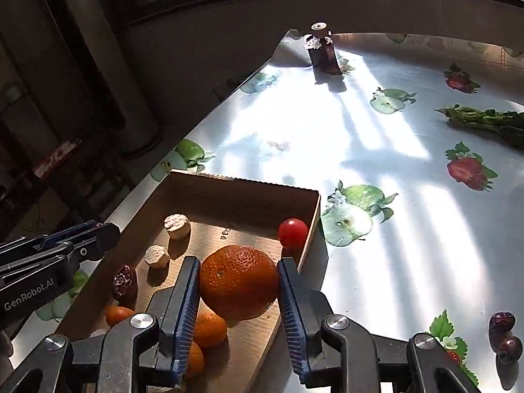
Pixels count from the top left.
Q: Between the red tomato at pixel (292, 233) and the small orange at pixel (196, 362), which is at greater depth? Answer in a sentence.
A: The red tomato, it's more distant.
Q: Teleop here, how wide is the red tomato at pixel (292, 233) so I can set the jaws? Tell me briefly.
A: Just about 2.9 centimetres.
